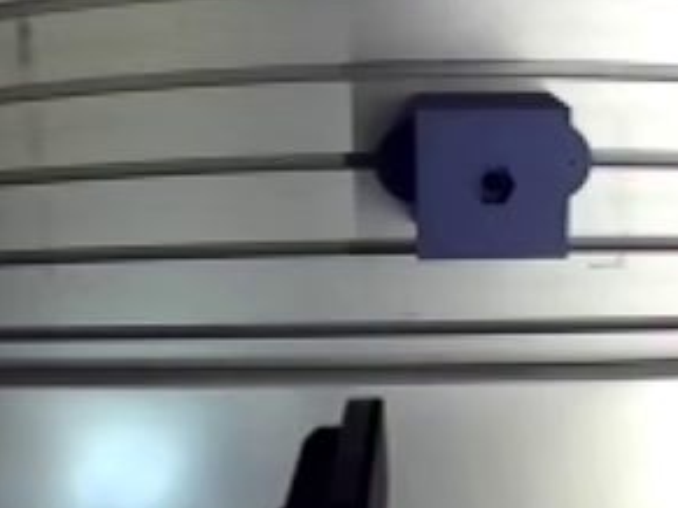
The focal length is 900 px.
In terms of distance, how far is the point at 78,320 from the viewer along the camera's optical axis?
1.770 feet

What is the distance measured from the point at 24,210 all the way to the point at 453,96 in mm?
264

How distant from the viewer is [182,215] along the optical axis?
0.52m

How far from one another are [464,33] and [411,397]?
21.3 cm

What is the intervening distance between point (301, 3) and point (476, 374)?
236 mm

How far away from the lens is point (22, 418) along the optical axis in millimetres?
548

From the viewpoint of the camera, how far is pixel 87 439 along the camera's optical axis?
0.55m

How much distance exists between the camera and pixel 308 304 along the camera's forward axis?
0.52m

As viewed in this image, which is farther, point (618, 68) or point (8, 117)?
point (8, 117)

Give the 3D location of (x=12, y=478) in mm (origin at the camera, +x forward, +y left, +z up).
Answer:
(563, 223, -147)

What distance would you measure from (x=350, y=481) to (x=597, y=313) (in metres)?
0.41

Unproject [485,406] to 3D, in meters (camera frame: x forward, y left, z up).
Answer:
(0.522, -0.087, -0.091)

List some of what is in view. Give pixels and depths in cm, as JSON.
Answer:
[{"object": "desk", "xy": [164, 8], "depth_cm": 48.0}]

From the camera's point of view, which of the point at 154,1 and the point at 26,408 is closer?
the point at 154,1

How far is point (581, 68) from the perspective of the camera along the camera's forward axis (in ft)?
1.57

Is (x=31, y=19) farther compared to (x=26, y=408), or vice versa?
(x=26, y=408)

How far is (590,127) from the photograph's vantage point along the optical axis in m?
0.48

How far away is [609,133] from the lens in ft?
1.57
